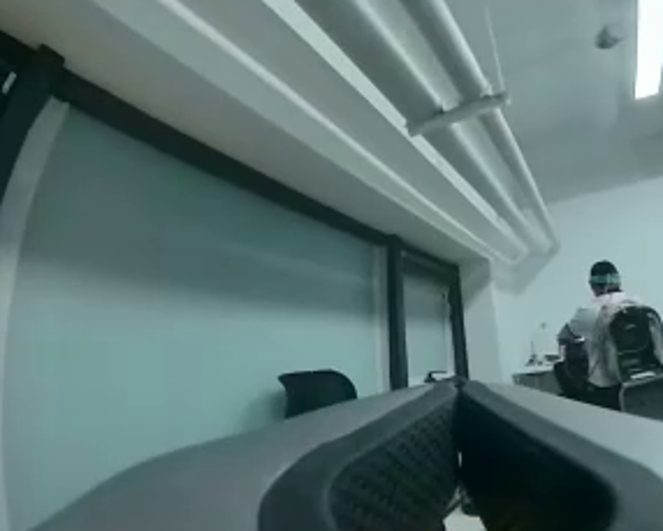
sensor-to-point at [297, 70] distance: 1.03m
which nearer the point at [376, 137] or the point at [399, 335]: the point at [376, 137]
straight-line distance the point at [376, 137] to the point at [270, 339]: 0.86m
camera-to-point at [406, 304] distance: 1.95m
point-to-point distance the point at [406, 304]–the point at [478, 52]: 1.83m
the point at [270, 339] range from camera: 1.29m
